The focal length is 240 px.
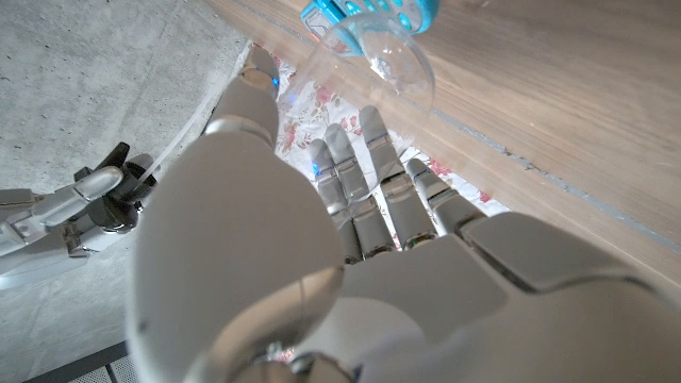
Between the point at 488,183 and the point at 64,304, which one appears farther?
the point at 64,304

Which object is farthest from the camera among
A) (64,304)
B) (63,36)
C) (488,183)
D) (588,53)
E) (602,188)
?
(64,304)

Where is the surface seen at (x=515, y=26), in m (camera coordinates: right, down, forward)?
(0.091, -0.080, 0.120)

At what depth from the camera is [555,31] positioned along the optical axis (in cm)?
10.9

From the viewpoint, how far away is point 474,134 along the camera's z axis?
269mm

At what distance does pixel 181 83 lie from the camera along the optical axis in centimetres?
77.7

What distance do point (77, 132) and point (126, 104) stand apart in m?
0.138

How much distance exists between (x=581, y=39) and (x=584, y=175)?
140 millimetres

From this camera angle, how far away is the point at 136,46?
2.106 ft

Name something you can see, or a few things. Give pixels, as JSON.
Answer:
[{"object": "bottle", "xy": [375, 59]}, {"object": "phone", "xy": [367, 5]}]

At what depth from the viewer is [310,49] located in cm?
41.0

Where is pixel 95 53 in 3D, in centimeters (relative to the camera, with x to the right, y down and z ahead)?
(-60.5, -33.4, 59.6)

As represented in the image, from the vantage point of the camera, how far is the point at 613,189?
0.612 feet

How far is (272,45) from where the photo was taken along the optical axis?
60.6cm

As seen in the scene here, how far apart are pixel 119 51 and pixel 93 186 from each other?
65.8cm

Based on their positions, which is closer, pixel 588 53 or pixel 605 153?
pixel 588 53

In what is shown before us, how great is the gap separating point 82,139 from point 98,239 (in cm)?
68.6

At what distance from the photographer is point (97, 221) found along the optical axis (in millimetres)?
222
